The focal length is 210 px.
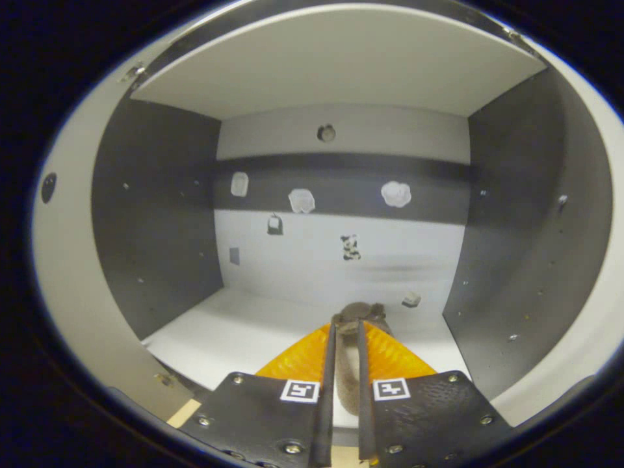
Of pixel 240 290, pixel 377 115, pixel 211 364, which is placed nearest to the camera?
pixel 211 364

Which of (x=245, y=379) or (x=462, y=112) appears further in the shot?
(x=462, y=112)

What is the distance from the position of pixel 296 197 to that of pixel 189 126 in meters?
0.275

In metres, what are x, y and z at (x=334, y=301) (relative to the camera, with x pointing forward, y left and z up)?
(0.394, -0.042, -0.154)

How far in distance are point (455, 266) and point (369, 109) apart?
356mm

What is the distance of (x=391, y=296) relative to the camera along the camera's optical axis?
14.04 inches

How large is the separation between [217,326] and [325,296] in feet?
0.732

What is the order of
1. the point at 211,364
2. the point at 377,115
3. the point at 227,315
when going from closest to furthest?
the point at 211,364, the point at 377,115, the point at 227,315

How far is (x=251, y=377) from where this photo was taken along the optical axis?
0.067 meters

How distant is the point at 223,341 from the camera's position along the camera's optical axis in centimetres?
28.2

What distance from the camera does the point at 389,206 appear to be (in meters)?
0.321

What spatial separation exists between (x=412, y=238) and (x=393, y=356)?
27.4 centimetres

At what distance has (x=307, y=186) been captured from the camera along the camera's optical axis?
0.355m

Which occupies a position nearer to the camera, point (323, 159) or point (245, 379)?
point (245, 379)

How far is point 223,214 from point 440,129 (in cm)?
46.0

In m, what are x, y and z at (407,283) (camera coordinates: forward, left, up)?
(0.341, -0.172, -0.102)

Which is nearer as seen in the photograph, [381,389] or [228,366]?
[381,389]

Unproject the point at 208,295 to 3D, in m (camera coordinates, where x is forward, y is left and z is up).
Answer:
(0.417, 0.242, -0.154)

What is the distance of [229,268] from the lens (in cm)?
45.3

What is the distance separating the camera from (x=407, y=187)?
0.999 ft

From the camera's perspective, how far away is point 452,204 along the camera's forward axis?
286 millimetres

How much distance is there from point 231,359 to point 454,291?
0.395 m

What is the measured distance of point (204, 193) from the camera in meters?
0.391
